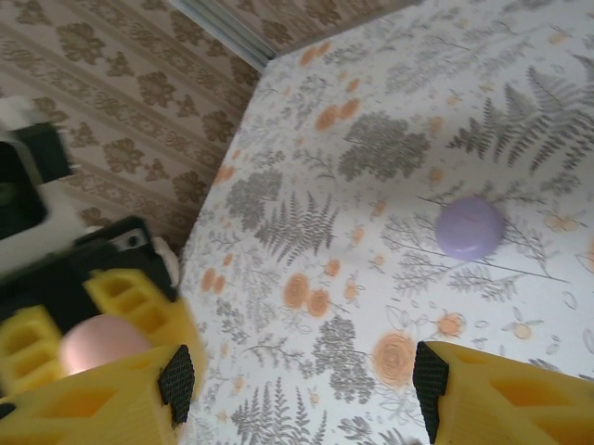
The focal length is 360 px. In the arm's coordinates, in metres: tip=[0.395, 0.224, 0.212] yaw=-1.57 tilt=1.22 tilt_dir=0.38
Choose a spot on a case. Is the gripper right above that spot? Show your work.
Case: pixel (96, 346)
Spot straight below the gripper: (549, 420)
Offset right in the image ~ -0.045 m
Offset up in the image ~ 0.006 m
Image right, in the arm's axes = (cos(yaw), sin(yaw)) = (cos(-1.57), sin(-1.57)) = (0.001, -1.000)
Image up, in the arm's axes = (-sin(yaw), cos(yaw)) = (1.000, 0.001)
Move = offset right * image right + offset up * image up = -0.045 * (0.001, -1.000) + 0.006 * (1.000, 0.001) = (0.006, 0.045) m
Target = tip + move = (0.395, 0.224) + (0.006, 0.045) = (0.401, 0.269) m
Length of the move = sqrt(0.006**2 + 0.045**2) = 0.045 m
Lined up (within 0.02 m)? 0.045 >= 0.02, so no
